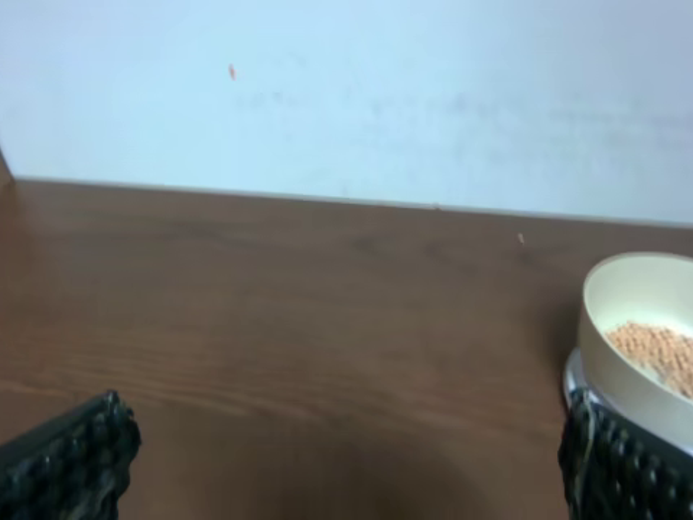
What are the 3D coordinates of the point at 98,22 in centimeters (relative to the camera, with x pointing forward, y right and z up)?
(54.2, -28.7, 27.5)

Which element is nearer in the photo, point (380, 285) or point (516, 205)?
point (380, 285)

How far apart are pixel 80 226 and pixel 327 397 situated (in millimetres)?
403

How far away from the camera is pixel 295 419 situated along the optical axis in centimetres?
37.5

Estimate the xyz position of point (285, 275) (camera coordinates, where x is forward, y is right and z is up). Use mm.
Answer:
(521, -68, -17)

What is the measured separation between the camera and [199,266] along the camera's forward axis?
0.53 m

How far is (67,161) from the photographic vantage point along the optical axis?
0.66 meters

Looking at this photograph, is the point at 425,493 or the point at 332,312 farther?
the point at 332,312

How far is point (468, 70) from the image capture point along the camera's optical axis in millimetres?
533

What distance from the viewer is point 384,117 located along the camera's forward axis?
0.58 metres

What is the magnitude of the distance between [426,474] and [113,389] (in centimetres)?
26.4

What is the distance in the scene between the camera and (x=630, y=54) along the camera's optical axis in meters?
0.51

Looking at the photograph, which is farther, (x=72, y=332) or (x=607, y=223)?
(x=607, y=223)

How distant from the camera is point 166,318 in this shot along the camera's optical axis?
0.46 meters

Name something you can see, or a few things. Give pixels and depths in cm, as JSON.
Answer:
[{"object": "pale plain wall", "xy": [391, 87], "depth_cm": 55.4}]

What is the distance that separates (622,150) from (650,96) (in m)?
0.07

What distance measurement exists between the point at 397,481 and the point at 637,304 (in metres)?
0.26

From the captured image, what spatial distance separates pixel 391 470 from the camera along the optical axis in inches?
13.51
